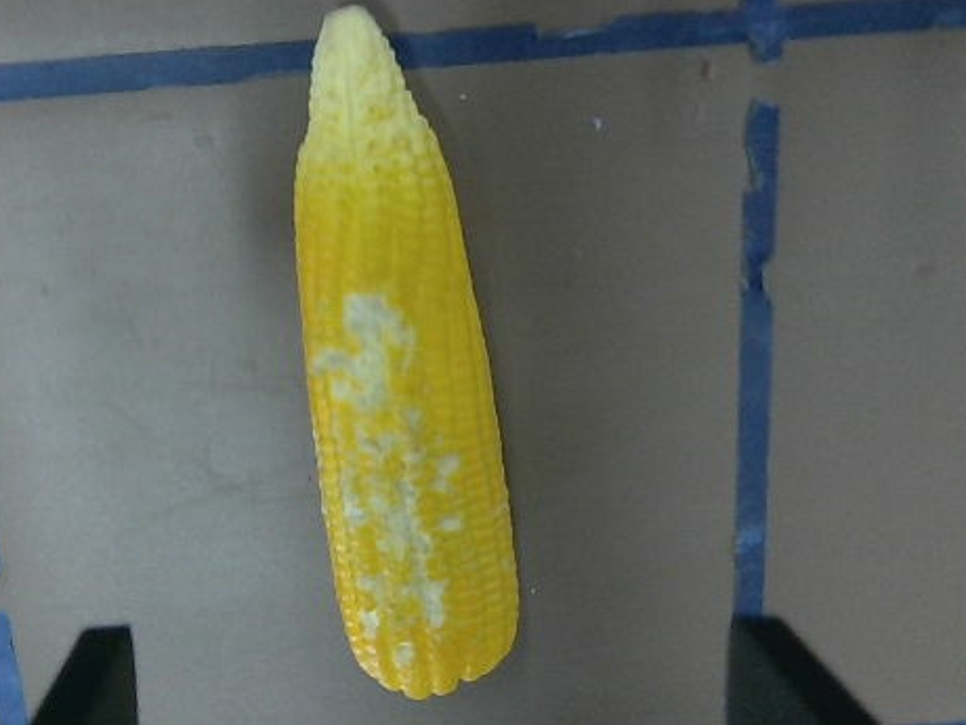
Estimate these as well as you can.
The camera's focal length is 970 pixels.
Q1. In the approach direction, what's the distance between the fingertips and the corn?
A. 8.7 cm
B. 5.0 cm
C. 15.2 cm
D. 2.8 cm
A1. A

